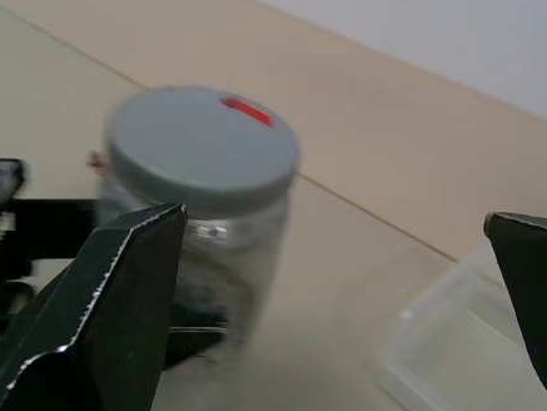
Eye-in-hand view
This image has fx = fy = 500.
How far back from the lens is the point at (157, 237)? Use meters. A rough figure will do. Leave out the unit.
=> 0.08
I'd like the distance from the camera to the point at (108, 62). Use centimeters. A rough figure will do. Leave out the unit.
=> 47
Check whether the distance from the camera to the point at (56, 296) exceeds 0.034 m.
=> Yep
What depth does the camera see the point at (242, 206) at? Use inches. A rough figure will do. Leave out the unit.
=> 5
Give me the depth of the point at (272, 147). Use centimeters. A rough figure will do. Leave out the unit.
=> 14
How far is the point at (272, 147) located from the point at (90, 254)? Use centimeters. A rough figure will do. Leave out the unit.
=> 8
